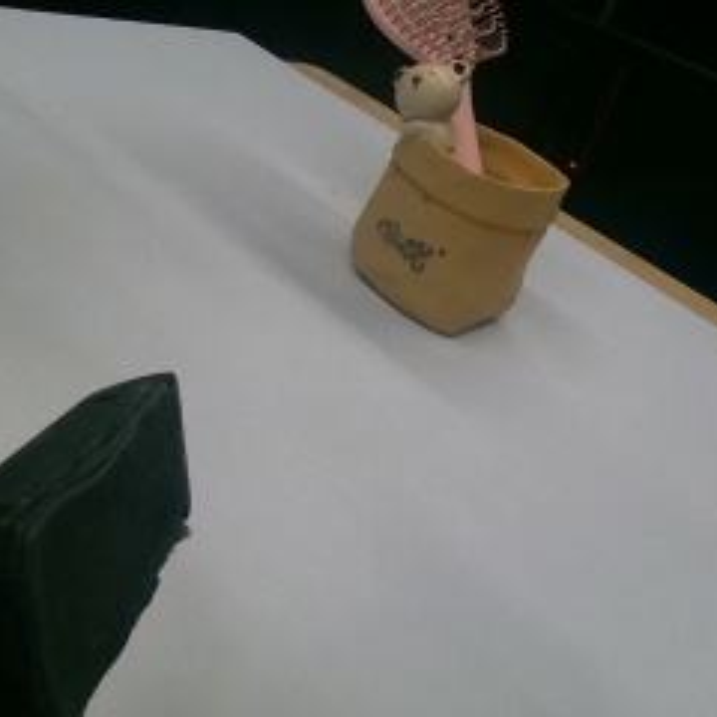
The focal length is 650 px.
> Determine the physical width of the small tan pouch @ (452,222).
75 millimeters
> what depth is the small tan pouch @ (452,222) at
That's 272 millimeters.
